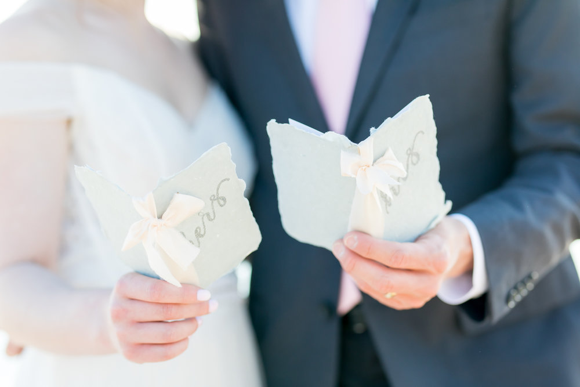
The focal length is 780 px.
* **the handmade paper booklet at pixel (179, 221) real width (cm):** 11.5
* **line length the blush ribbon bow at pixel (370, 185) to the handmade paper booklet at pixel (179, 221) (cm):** 13.7
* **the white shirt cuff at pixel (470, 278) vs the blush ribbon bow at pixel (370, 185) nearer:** blush ribbon bow
